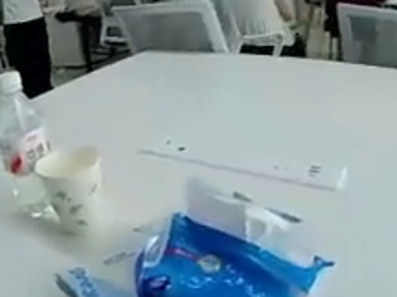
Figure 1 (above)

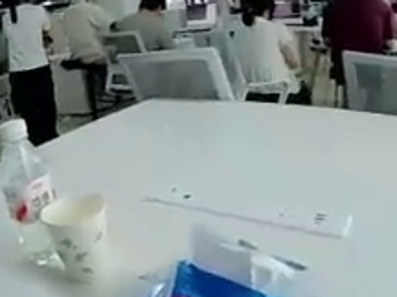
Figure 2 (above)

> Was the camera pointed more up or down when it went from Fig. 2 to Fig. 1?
Down
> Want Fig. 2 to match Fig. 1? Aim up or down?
Down
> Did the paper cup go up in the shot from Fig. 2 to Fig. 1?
Yes
